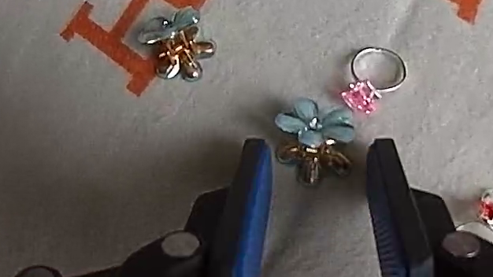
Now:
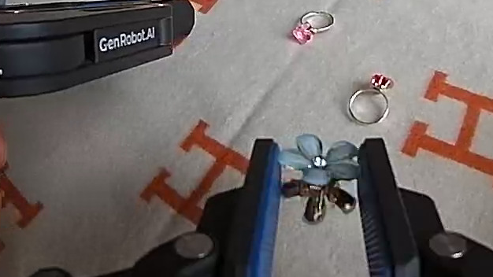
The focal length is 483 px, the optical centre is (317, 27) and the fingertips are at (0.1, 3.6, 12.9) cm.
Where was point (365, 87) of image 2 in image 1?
[466, 211]
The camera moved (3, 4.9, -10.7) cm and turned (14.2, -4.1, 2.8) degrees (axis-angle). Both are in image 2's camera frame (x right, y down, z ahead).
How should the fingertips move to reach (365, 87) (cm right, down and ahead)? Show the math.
In image 1: (466, 211)
Lens distortion: large, but it has little effect on this depth
Without the rotation = (466, 211) rotated by (-14.2, 4.1, -2.8) degrees = (543, 364)
Disparity in y = 364 - 87 = 277 px
Pixels from centre = 364 - 27 = 337 px
Depth = (focal length * move down - pixels from centre * move ahead) / disparity = (483 * 4.9 - 337 * (-10.7)) / 277 = (2366.7 - (-3605.9)) / 277 = 5972.6 / 277 = 21.6 cm
Right of the camera = (x - centre x) * depth / focal length = (365 - 317) * 21.6 / 483 = 2.1 cm
Down from the camera = (y - centre y) * depth / focal length = (87 - 27) * 21.6 / 483 = 2.7 cm
From the fingertips = (right, down, depth) - fingertips = (2.1, 2.7, 21.6) - (0.1, 3.6, 12.9) = (2.0, -0.9, 8.7) cm
If I closed now, would that point be between the fingertips? no
